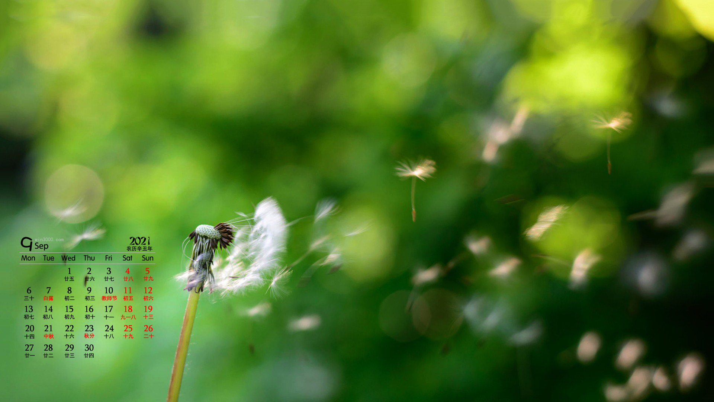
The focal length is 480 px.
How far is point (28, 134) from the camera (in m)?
0.126
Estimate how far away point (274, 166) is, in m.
0.110
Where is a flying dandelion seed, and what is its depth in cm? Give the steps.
Pixel: (616, 127)
Opposite edges: (607, 174), (621, 112)
Size in pixels = √((621 - 607)² + (174 - 112)²) = 64 px
Real size ≈ 1.4 cm
Depth = focal length · real size / size in pixels = 480 · 1.4 / 64 = 10.5 cm
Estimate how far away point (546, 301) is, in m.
0.108
